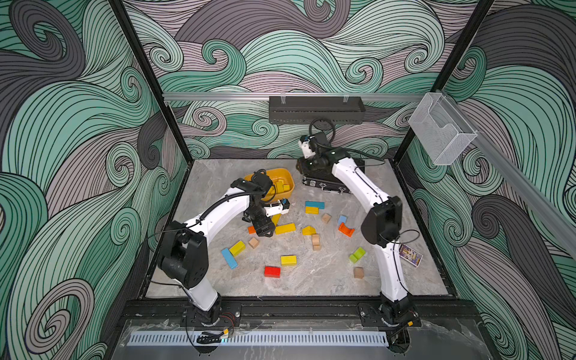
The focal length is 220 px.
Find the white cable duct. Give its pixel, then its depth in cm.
(183, 337), 71.3 cm
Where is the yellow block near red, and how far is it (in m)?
(287, 260), 0.855 m
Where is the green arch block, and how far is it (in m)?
(360, 252), 0.869 m
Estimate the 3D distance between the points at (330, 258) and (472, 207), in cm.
55.1
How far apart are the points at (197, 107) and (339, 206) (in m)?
0.821
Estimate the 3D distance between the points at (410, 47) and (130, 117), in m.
1.091
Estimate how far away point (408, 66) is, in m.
0.885
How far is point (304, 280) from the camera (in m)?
0.825
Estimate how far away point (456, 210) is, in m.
0.862
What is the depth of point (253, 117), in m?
1.073
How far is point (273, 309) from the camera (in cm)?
77.3
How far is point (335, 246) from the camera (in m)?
0.912
